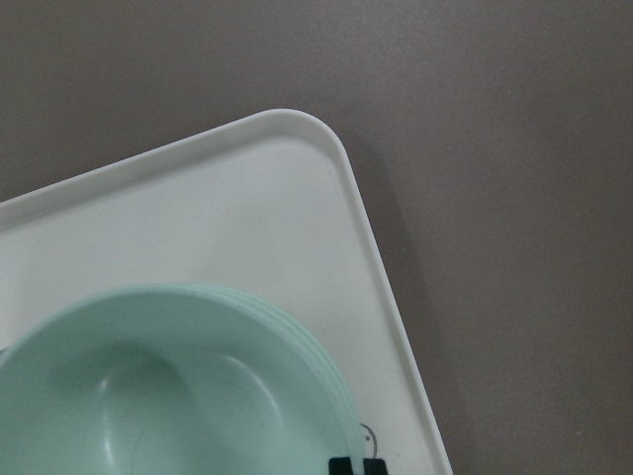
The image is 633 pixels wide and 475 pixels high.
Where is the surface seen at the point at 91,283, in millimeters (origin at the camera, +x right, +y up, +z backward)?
(-118, -25, -239)

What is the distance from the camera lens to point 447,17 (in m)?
0.234

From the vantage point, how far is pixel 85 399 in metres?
0.204

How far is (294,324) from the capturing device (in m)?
0.225

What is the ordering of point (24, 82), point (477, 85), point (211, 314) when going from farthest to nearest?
point (24, 82), point (477, 85), point (211, 314)

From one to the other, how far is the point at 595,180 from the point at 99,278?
0.254 m

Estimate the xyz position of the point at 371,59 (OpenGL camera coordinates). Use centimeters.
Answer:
(2.8, 9.1, -23.6)

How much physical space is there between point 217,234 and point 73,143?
3.76 inches

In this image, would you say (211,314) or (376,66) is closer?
(211,314)

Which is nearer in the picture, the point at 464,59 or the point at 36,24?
the point at 464,59

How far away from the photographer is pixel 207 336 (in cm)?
21.2

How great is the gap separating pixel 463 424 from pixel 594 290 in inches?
3.50

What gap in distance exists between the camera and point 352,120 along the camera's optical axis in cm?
23.4

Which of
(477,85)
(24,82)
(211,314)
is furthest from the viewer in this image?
(24,82)

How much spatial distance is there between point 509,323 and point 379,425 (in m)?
0.079

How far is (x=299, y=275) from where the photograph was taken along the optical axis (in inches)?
8.99

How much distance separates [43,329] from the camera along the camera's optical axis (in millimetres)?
191

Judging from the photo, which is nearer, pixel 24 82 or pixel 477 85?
pixel 477 85

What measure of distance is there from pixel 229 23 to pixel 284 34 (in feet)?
0.100

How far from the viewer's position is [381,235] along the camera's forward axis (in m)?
0.228

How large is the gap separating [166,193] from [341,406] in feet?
0.453

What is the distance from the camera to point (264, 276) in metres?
0.230

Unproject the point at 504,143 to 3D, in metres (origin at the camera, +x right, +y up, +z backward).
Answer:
(0.092, 0.045, -0.226)
